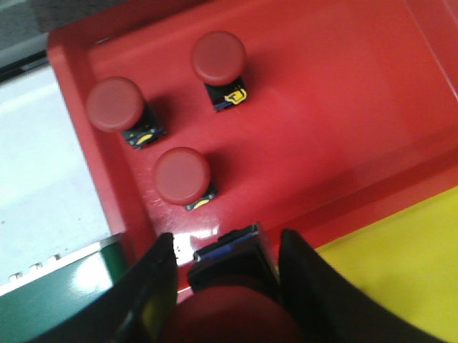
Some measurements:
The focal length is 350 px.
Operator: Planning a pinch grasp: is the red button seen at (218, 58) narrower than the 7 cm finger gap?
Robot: Yes
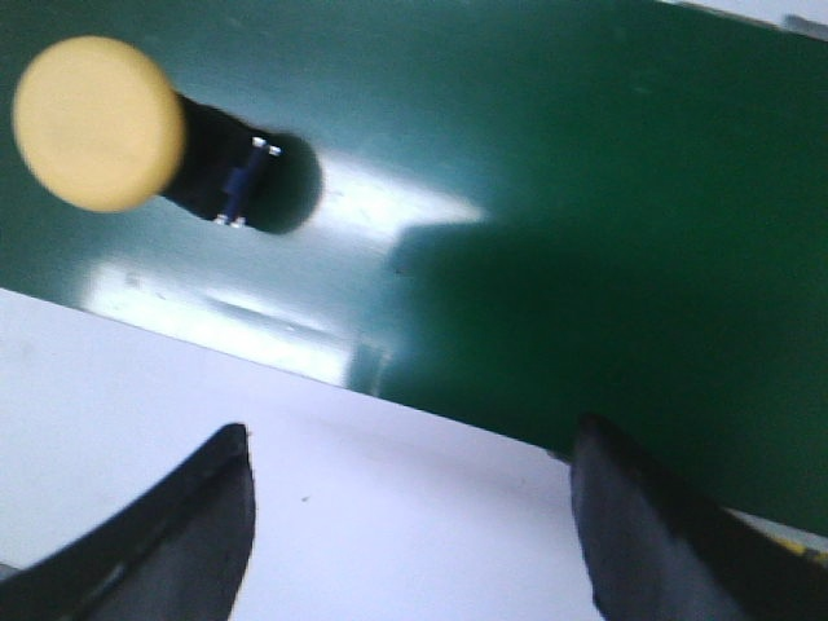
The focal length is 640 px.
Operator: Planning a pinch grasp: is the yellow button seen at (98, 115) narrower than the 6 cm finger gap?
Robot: Yes
